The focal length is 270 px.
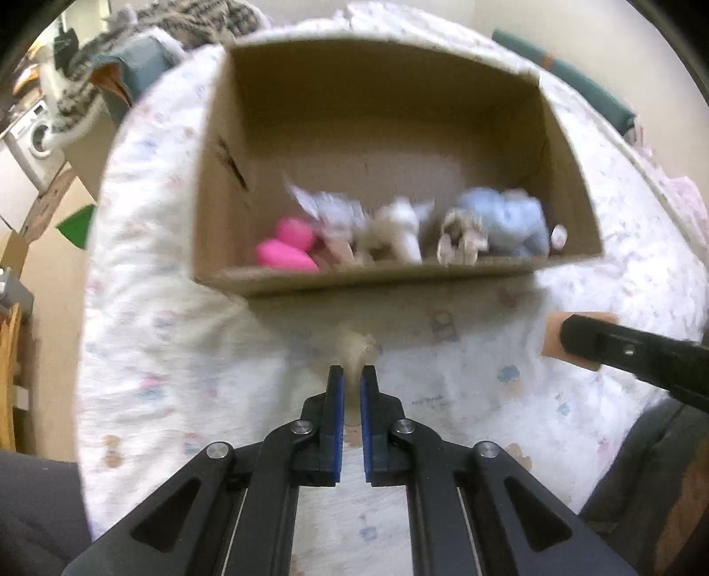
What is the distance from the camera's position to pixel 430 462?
6.1cm

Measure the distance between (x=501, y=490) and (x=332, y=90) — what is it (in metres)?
0.293

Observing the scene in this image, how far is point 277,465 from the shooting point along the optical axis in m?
0.060

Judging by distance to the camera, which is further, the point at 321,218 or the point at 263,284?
the point at 321,218

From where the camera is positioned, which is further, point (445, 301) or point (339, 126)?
point (339, 126)

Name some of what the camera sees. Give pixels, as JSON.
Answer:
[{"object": "blurred pale tuft", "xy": [357, 350]}, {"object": "washing machine", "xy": [38, 133]}]

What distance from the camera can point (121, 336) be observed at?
0.164 meters

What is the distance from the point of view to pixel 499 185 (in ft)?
0.850

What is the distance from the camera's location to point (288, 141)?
0.767 feet

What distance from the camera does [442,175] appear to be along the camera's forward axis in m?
0.250

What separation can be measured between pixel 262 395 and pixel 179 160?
11.42 inches

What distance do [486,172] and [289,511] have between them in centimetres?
33.3

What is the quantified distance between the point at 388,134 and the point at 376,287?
0.557ft

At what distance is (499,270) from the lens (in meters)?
0.197

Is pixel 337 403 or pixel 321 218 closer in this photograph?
pixel 337 403

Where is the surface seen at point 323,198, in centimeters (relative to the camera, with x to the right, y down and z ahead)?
(-2.4, -9.0, 22.7)

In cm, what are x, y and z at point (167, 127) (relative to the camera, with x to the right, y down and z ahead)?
(-25.4, -24.1, 25.7)

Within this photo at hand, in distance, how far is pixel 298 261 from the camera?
18.8cm
